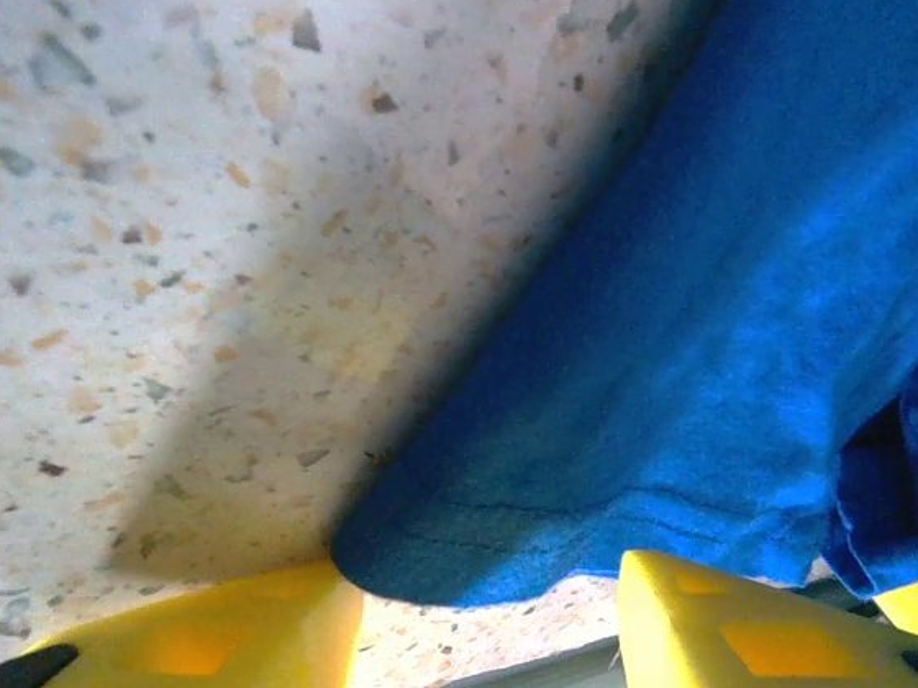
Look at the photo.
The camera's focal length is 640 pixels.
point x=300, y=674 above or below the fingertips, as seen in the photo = Below.
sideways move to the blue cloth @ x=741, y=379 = 4.3 centimetres right.
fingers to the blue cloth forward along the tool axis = 2.6 centimetres.
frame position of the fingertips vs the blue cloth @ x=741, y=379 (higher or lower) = Lower.
